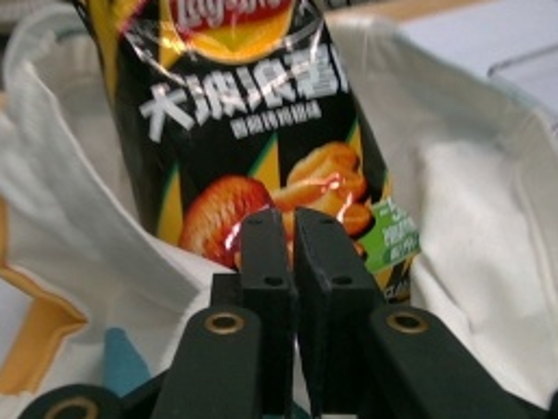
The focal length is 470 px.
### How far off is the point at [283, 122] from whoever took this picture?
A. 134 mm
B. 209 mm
B.

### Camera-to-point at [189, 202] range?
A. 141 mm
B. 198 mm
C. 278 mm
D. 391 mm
B.

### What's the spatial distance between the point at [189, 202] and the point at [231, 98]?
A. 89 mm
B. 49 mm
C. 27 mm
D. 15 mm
B.

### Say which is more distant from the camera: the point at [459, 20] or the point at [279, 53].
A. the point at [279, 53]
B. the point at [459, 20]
B.

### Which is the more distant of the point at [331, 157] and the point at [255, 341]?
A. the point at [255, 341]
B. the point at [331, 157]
B.

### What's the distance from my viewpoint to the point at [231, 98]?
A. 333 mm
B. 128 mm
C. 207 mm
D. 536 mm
C.

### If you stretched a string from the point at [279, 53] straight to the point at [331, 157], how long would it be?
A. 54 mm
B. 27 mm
A.

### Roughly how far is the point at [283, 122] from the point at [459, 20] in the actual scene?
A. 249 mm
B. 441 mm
B.

